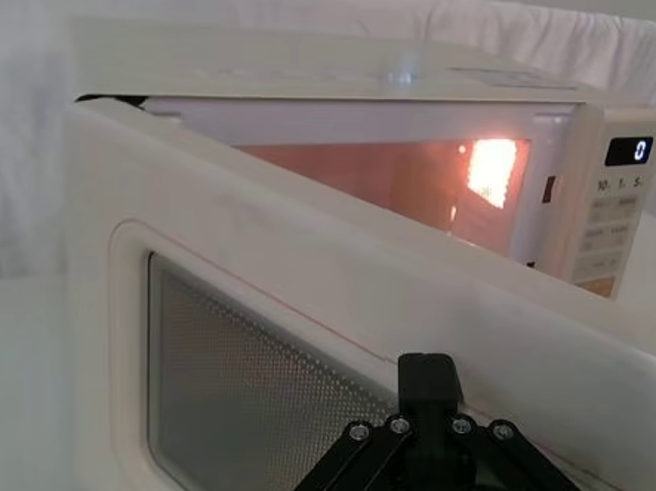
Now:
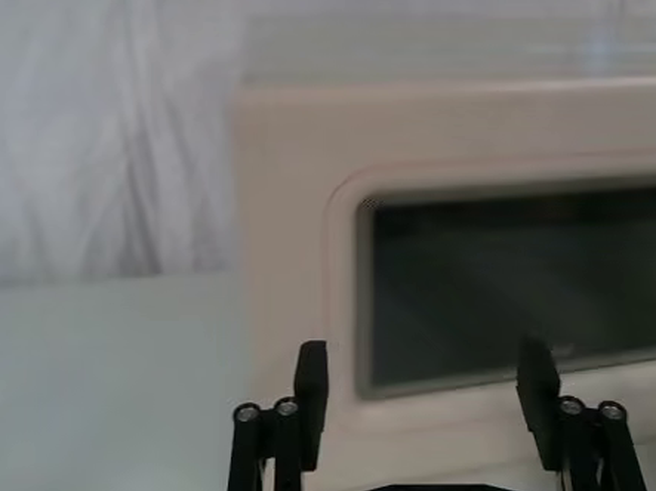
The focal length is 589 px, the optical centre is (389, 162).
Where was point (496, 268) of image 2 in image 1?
hidden
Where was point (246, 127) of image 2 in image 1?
[91, 144]
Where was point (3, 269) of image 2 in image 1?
out of view
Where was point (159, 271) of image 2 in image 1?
out of view
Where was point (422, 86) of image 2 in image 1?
[256, 111]
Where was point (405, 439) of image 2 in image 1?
hidden
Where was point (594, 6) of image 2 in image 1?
[404, 29]
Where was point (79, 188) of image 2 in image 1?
out of view
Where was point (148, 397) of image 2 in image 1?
out of view
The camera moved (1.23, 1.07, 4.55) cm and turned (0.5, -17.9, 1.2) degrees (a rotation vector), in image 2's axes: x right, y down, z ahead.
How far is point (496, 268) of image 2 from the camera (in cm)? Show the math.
In image 1: hidden, so can't triangulate
Depth by eye ≈ 30.8 cm
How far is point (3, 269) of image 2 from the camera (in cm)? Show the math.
In image 1: out of view, so can't triangulate
Depth by eye ≈ 61.2 cm
